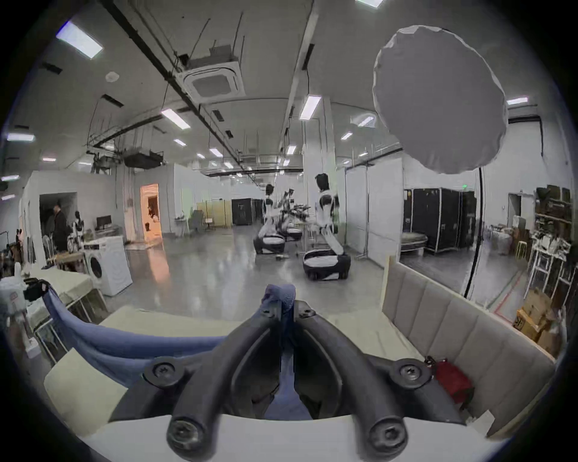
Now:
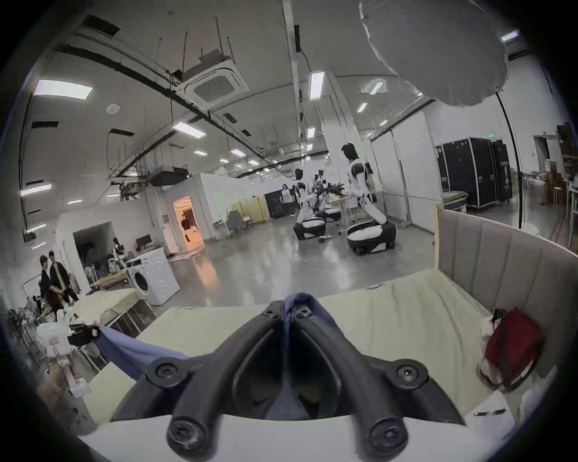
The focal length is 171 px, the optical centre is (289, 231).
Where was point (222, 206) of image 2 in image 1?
[188, 202]
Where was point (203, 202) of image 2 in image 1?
[169, 193]
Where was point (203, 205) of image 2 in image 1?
[169, 197]
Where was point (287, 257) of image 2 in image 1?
[243, 268]
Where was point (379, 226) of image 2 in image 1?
[335, 257]
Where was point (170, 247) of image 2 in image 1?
[128, 233]
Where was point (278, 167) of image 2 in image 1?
[251, 174]
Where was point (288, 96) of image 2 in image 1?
[280, 109]
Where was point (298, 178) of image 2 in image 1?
[268, 193]
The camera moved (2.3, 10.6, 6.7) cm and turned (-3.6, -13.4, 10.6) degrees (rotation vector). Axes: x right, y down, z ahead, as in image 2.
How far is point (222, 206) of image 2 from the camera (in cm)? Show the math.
Match in image 1: (188, 202)
Lens distortion: too large to triangulate
Estimated depth ≈ 745.7 cm
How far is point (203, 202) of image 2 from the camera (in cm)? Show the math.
Match in image 1: (169, 193)
Lens distortion: too large to triangulate
Estimated depth ≈ 655.2 cm
